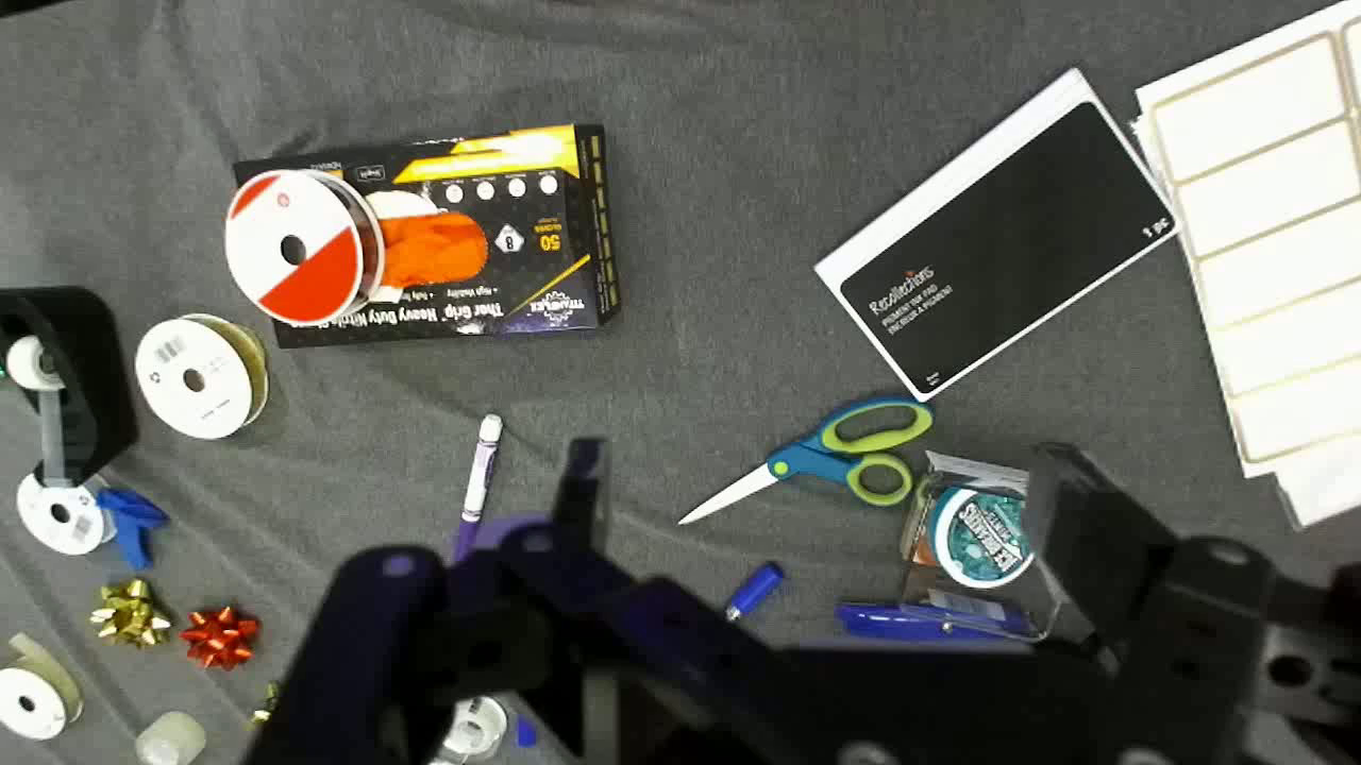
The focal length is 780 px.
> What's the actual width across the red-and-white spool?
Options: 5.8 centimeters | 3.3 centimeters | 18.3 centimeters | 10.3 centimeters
10.3 centimeters
